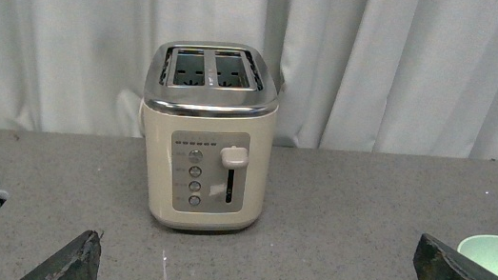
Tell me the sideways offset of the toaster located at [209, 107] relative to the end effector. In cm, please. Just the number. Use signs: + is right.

-1.8

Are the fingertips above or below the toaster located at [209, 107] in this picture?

below

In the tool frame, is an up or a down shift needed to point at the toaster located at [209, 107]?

down

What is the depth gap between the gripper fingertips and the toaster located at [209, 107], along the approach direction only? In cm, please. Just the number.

29.1

